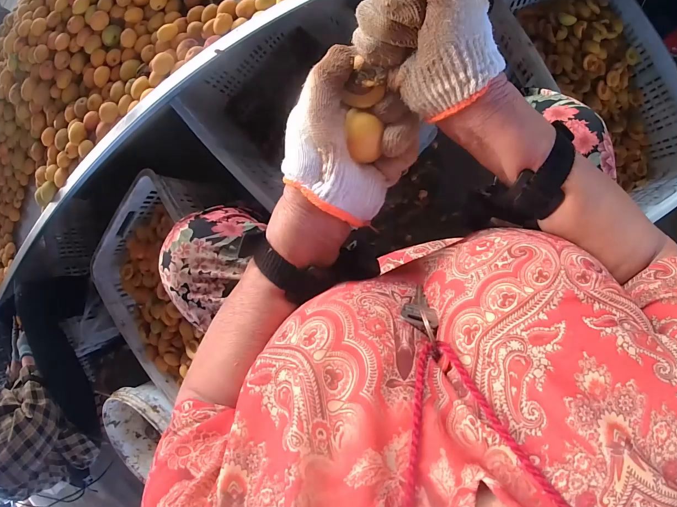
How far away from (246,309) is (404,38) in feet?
0.72

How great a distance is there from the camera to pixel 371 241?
0.78 meters

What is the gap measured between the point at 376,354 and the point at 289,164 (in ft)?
0.45

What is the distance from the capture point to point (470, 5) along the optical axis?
0.14 meters

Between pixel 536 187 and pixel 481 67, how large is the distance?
0.09m

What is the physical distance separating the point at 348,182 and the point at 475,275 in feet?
0.33

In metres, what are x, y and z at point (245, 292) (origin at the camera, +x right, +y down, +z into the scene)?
(-0.071, 0.031, 0.251)

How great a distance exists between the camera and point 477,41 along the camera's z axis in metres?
0.15

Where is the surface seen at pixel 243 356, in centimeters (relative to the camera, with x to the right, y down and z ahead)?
(-7.4, 7.9, 24.2)

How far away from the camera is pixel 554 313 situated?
5.75 inches

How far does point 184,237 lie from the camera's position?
15.04 inches

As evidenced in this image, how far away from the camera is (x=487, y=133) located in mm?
187

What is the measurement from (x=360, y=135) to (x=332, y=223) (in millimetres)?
64

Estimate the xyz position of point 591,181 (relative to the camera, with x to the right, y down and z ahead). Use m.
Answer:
(0.169, -0.046, 0.177)

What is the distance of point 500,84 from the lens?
16.9cm

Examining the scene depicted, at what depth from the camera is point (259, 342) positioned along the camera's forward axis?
240mm

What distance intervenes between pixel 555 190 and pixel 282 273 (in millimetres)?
196

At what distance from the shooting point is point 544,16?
1.584ft
